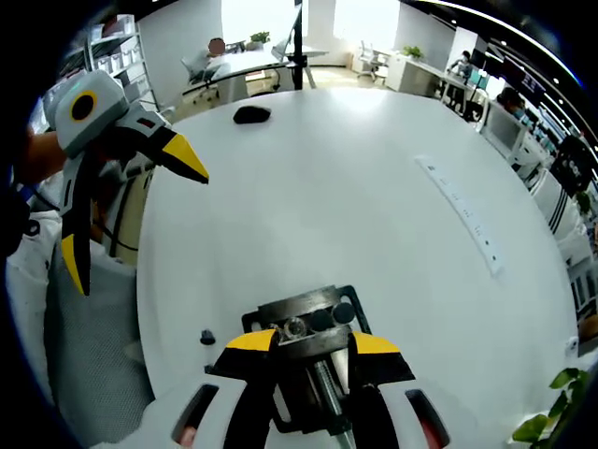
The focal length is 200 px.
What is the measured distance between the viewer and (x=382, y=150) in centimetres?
37.5

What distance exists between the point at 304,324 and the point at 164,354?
0.659ft

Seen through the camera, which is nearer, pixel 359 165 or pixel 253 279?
pixel 253 279

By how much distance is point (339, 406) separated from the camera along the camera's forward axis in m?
0.138

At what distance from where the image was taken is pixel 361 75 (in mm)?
2920

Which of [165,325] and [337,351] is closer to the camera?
[337,351]

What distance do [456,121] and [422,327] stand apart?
868 millimetres

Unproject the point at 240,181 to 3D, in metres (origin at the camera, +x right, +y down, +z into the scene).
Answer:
(-0.117, -0.099, 0.318)

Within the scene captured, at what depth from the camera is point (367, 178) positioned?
32.8cm

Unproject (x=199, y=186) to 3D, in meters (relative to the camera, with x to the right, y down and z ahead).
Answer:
(-0.198, -0.094, 0.312)

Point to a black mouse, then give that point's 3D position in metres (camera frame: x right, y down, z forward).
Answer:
(249, 114), at (-0.145, -0.307, 0.407)

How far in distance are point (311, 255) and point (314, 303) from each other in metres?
0.083

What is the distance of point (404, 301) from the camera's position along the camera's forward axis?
0.739 ft

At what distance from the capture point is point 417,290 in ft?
0.761

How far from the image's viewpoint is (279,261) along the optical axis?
24.9 cm

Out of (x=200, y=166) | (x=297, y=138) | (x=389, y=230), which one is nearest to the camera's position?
(x=200, y=166)

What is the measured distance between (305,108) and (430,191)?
0.386 m

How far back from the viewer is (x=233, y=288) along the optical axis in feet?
0.752
